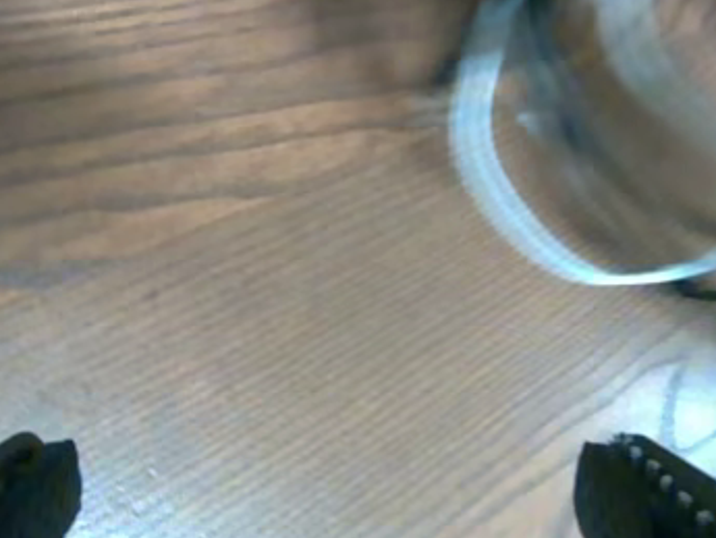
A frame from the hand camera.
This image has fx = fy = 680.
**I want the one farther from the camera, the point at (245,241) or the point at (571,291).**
the point at (571,291)

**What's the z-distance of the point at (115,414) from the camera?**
22.7 cm

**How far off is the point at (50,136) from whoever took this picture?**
22.7 cm

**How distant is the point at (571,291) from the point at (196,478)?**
22.0 cm

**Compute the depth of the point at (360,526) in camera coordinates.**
27.3 cm

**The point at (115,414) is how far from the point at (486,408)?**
16.9 cm

